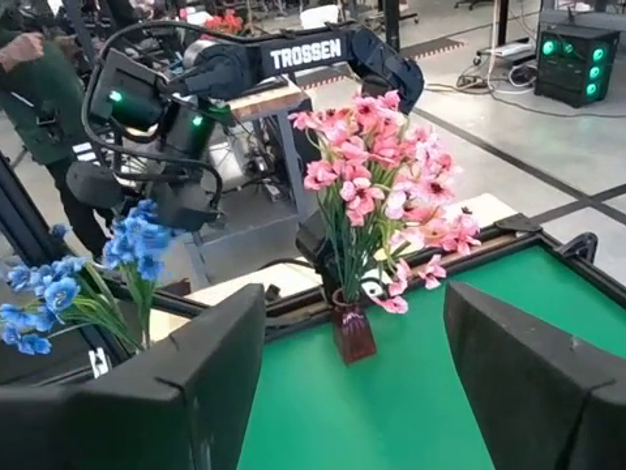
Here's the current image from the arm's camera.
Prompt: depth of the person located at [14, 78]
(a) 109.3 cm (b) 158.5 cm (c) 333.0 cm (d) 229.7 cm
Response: b

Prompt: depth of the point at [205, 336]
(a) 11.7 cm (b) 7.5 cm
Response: b

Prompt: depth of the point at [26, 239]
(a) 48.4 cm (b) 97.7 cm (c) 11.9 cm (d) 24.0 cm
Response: a

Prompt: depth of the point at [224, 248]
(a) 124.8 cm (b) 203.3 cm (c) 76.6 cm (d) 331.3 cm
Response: b

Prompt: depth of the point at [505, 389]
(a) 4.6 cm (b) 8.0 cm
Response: b

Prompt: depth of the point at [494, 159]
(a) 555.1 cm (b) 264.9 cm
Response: b

